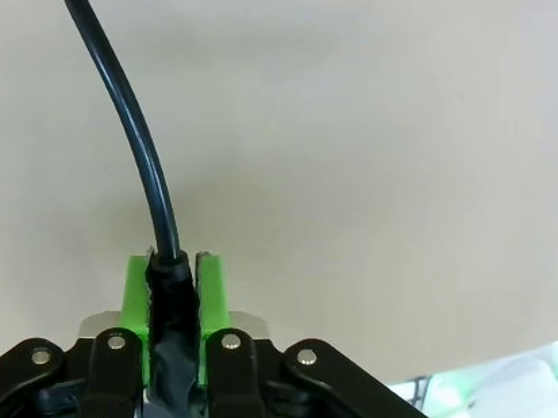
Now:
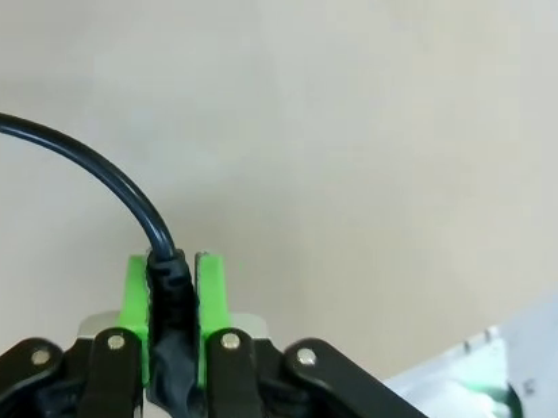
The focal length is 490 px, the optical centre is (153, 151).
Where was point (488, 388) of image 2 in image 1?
out of view
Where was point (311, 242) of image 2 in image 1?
out of view
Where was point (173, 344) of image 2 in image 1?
moved
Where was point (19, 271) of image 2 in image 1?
[301, 124]
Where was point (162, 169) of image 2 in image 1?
[492, 51]
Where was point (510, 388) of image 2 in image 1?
out of view
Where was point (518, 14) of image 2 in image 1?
out of view
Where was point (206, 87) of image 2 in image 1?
out of view
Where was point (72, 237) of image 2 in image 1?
[382, 97]
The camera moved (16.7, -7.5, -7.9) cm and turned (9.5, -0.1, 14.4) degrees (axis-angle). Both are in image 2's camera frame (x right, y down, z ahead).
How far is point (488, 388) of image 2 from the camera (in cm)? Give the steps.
Same point in image 1: out of view, so can't triangulate
Estimated depth ≈ 42.6 cm
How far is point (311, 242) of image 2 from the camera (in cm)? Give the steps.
Same point in image 1: out of view, so can't triangulate
Estimated depth ≈ 30.7 cm
